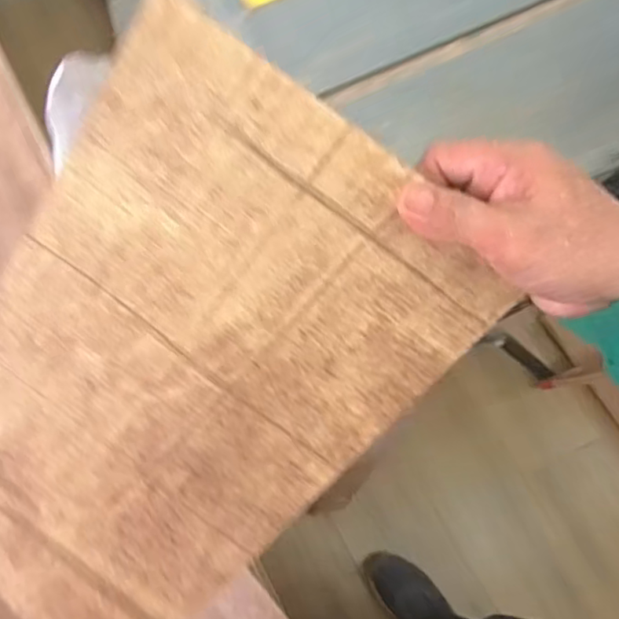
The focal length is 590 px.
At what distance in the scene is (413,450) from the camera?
1.27 meters

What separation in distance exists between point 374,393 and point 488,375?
104.1 cm

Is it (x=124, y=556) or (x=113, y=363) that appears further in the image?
(x=124, y=556)

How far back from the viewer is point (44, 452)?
386mm

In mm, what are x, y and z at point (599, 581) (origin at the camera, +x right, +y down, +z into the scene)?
(583, 574, 1331)

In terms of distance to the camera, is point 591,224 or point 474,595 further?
point 474,595

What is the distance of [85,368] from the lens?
0.36 m

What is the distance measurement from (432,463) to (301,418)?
979mm

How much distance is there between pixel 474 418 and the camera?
133.4cm

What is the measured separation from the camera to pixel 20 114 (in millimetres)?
1027

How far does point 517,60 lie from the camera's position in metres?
0.56

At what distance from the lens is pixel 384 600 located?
3.865 feet

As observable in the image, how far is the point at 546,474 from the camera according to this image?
1.36m

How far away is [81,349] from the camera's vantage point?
36.0 centimetres

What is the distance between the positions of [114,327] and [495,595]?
3.836 feet

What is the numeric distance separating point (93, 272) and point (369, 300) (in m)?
0.17

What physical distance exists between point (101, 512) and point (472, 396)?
1.05 m

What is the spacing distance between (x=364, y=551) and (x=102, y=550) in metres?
0.94

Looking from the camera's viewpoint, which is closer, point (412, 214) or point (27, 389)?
point (412, 214)

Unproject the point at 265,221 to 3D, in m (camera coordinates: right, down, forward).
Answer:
(-0.027, -0.047, 0.331)

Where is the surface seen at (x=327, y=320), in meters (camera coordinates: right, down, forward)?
(0.007, 0.008, 0.344)

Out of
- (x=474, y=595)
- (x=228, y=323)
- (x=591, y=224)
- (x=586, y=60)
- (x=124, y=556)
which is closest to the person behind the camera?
(x=591, y=224)

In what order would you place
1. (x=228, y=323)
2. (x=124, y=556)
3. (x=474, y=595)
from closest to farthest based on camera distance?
1. (x=228, y=323)
2. (x=124, y=556)
3. (x=474, y=595)
